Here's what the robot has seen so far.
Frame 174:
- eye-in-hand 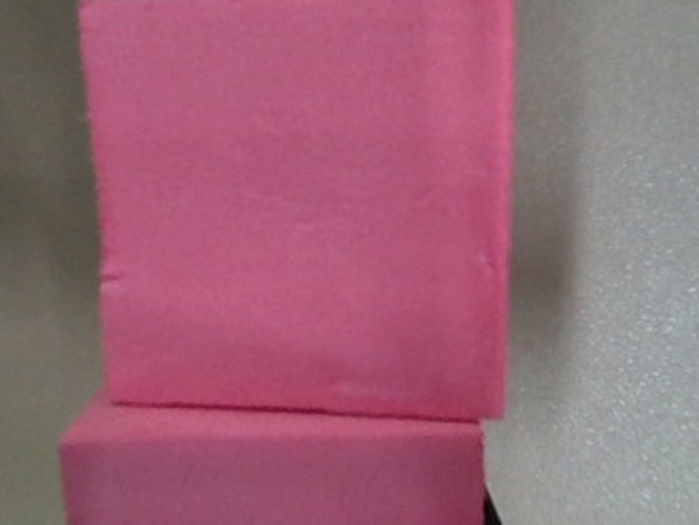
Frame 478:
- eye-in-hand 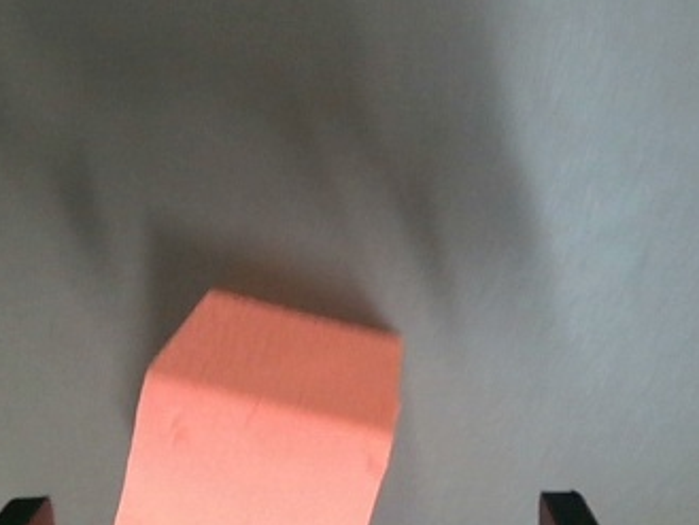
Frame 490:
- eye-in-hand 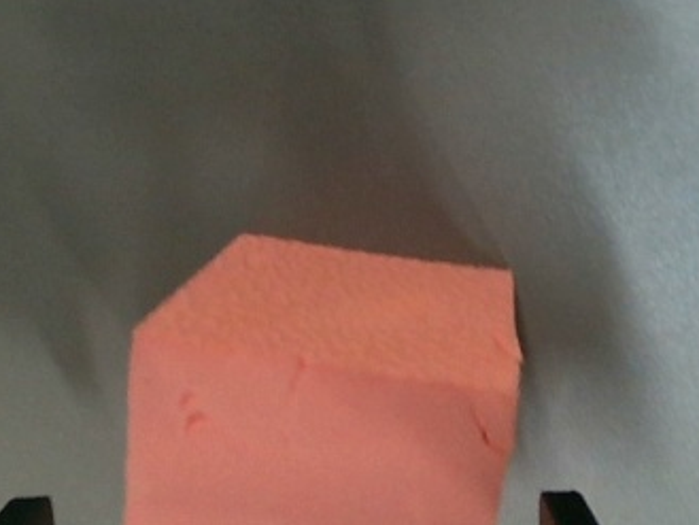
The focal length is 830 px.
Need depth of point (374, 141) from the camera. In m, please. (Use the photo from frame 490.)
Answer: 0.163 m
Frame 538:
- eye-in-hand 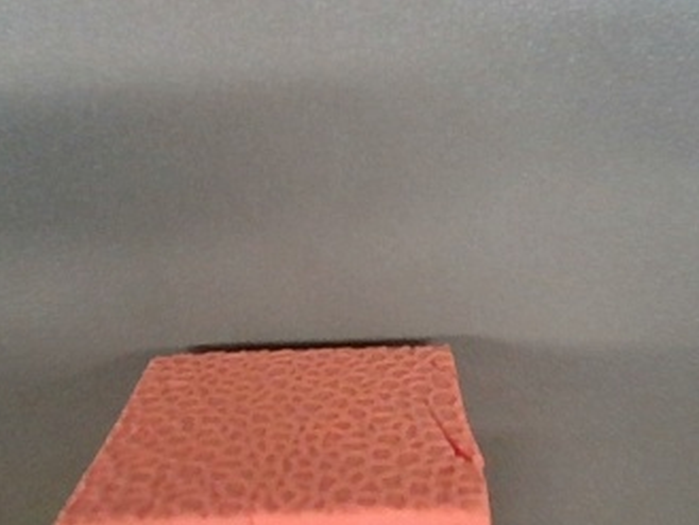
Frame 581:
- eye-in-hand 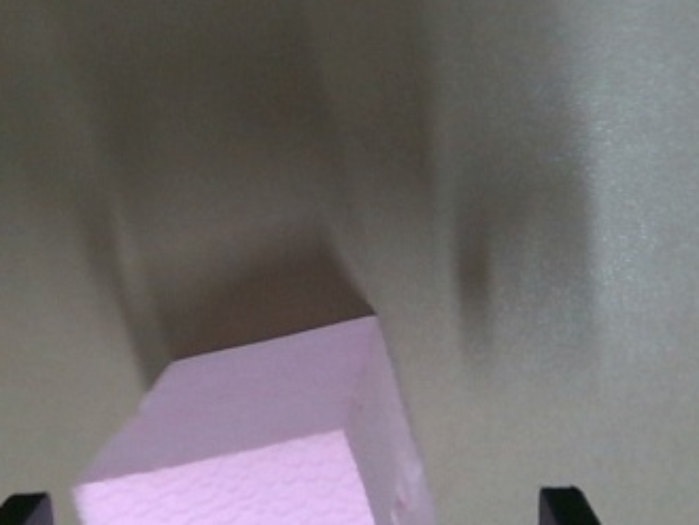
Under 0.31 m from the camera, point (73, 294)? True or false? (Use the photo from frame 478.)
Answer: true
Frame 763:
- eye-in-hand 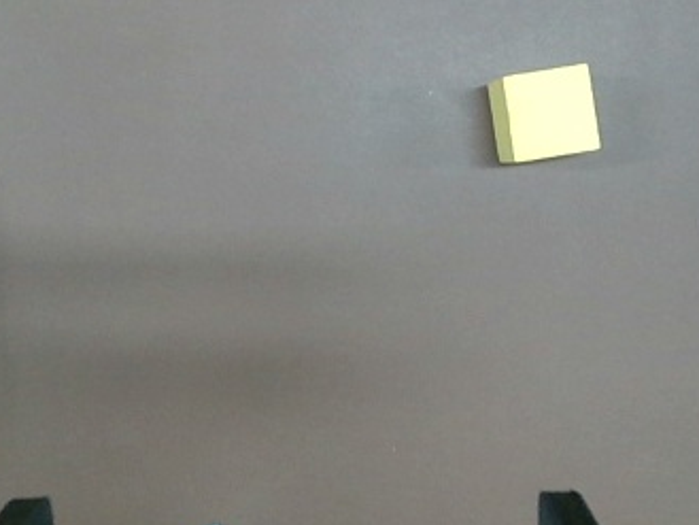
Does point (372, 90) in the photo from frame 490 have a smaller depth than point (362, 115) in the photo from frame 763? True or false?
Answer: true
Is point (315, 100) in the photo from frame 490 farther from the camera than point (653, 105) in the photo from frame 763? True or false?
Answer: false
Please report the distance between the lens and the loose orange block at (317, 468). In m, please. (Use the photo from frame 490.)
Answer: 0.120 m
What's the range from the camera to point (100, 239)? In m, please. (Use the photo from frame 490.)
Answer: 0.179 m
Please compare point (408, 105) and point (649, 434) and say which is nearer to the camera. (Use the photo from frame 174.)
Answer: point (408, 105)
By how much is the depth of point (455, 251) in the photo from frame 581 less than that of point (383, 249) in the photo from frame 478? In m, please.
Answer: 0.031 m
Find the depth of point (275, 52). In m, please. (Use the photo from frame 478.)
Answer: 0.217 m
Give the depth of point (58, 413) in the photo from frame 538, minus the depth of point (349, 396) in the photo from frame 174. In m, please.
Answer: 0.063 m
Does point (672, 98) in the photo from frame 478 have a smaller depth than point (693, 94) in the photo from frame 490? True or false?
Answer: false
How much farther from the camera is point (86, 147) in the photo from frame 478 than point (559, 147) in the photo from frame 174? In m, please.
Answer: 0.069 m
